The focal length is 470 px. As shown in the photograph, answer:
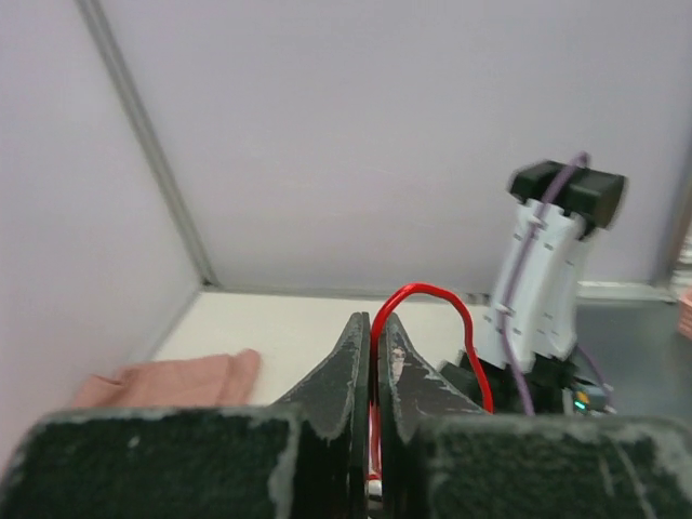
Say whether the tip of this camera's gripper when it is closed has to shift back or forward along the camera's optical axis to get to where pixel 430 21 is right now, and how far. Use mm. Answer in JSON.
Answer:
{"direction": "forward", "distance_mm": 573}

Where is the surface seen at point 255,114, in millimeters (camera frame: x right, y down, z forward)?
(-168, -274, 897)

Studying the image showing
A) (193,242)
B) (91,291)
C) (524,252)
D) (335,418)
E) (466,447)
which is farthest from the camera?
(193,242)

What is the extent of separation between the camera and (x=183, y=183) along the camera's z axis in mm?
1041

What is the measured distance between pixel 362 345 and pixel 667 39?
796mm

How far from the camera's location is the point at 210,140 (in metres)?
0.96

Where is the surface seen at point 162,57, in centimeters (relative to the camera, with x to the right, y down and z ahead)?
(-33.3, -36.9, 87.8)

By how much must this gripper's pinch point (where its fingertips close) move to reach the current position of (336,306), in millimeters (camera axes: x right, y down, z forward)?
(-27, 82, 863)

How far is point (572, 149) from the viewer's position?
783mm

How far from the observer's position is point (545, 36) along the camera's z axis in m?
0.69

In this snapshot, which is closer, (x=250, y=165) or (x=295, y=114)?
(x=295, y=114)

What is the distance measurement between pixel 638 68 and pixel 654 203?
9.88 inches

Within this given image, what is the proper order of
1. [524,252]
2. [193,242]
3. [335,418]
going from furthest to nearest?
[193,242] → [524,252] → [335,418]

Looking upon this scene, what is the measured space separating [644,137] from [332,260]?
0.66 metres

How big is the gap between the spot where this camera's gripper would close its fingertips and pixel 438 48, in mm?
709

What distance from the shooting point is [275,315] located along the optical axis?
1.03 metres

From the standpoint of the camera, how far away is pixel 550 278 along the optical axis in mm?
474

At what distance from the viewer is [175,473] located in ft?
0.10

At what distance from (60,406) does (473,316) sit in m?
0.75

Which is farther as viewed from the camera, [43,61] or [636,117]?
[43,61]

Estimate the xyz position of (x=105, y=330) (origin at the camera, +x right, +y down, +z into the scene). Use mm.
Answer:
(-448, 133, 906)

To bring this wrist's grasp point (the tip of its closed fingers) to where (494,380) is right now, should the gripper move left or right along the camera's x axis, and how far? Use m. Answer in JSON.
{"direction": "right", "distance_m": 0.151}

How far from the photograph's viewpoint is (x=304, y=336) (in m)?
0.96

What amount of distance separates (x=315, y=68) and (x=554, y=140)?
43.2 cm

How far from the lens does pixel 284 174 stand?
963 millimetres

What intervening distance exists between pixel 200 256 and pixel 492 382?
84.1cm
